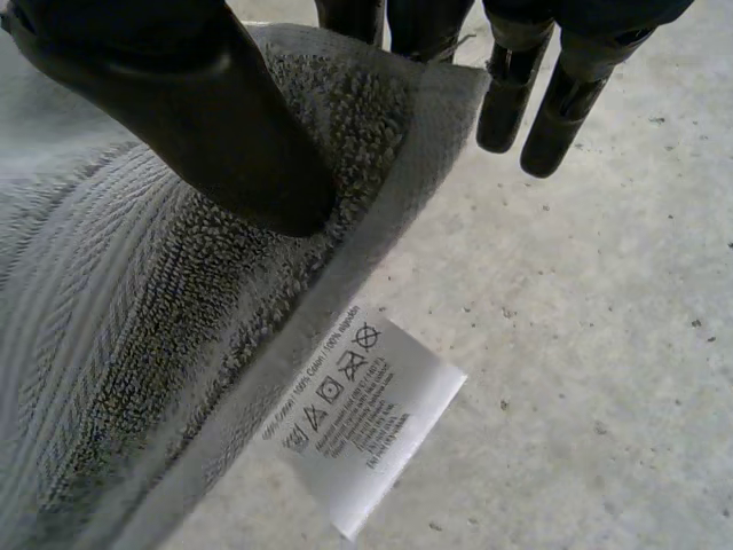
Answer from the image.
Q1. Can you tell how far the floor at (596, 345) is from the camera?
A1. The floor at (596, 345) sits about 21.5 inches away.

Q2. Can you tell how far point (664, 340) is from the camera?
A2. Point (664, 340) sits about 21.4 inches away.

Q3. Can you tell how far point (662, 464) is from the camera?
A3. Point (662, 464) sits about 19.4 inches away.

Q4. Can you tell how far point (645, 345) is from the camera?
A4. Point (645, 345) sits about 21.3 inches away.

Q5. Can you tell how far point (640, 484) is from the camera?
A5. Point (640, 484) sits about 19.2 inches away.

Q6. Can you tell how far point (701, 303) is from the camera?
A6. Point (701, 303) sits about 21.9 inches away.

